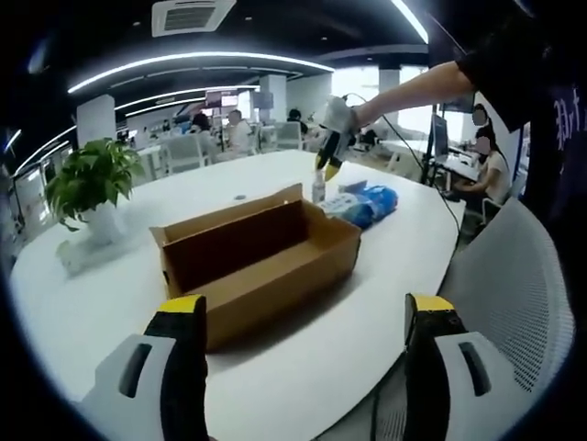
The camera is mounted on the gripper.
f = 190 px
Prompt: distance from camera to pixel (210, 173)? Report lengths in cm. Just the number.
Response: 89.0

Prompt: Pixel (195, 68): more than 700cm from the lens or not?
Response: No.

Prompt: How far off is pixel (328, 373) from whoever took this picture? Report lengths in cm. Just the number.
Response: 17.7

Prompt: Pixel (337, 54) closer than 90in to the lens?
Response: No.

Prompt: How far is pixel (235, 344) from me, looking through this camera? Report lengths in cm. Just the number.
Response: 20.7

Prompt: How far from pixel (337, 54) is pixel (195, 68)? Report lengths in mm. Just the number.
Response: 3803

